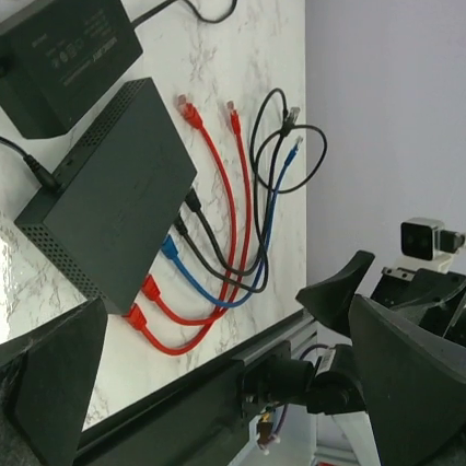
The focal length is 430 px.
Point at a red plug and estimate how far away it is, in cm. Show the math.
Position in the image: (187, 111)
Opposite edges: (177, 99), (203, 127)
Apparent size = √((203 − 177)² + (127 − 99)²) = 38 px
Physical size ≈ 3.9 cm
Distance = focal length × physical size / apparent size = 430 × 3.9 / 38 = 44.1 cm
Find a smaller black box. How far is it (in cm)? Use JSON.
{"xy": [127, 175], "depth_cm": 30.9}
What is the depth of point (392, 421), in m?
0.11
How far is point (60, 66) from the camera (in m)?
0.24
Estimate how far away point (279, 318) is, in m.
0.70
